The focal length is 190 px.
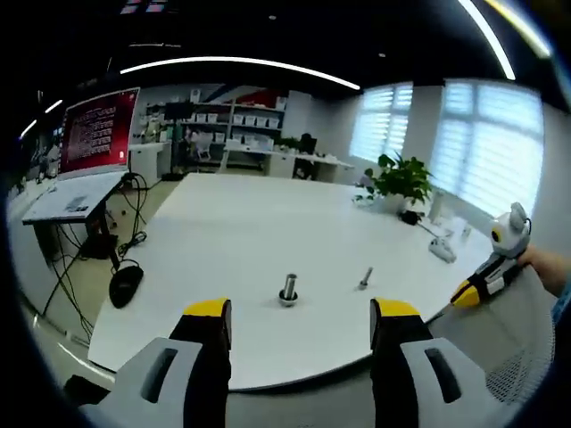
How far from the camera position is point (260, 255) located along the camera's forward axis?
1.541ft

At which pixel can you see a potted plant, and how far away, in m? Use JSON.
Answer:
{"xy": [397, 178], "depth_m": 0.930}

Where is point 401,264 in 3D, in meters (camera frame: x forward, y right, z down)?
(0.529, 0.338, 0.155)

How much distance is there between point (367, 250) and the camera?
1.913 feet

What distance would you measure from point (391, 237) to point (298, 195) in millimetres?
524

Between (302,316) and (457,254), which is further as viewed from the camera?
(457,254)

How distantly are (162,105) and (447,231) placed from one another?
6476mm

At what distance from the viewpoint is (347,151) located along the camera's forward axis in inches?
181.34

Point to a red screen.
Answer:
(98, 134)

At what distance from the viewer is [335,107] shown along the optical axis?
531.1 centimetres

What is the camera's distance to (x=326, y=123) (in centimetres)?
573.2

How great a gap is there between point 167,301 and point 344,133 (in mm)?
5341

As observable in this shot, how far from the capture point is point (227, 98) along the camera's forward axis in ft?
15.481

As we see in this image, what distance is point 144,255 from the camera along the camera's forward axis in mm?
350

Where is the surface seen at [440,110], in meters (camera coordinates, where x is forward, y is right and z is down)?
(1.941, 2.236, -1.666)

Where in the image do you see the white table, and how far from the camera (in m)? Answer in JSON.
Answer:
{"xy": [241, 232], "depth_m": 0.553}

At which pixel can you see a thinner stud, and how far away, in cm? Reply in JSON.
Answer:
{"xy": [366, 278], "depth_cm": 40.1}

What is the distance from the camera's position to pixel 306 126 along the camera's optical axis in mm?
5676

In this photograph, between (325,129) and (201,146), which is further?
(325,129)

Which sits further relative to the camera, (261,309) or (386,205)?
(386,205)

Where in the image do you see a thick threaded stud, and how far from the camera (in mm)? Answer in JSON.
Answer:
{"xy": [288, 290], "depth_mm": 327}

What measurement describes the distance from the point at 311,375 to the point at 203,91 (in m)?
6.563
